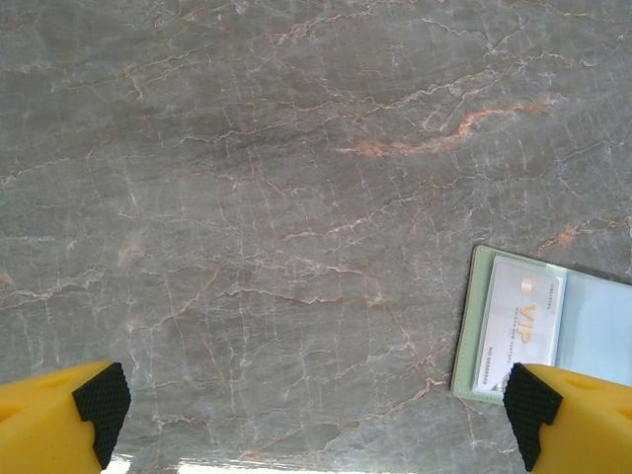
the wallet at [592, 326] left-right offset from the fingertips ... Right: 0.202 m.
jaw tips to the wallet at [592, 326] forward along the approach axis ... 0.159 m.
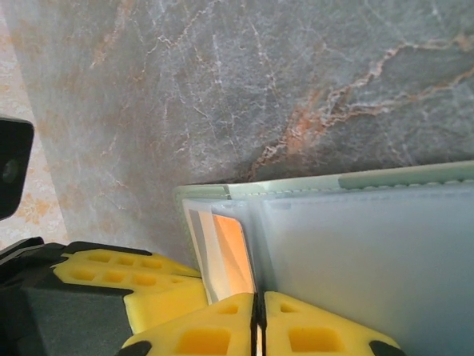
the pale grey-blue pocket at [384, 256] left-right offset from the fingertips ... Right: 0.027 m.
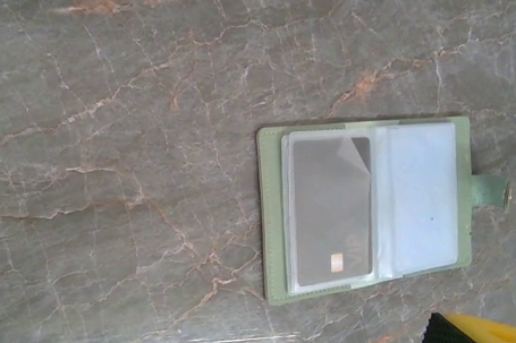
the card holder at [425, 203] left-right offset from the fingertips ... Right: 0.144 m.
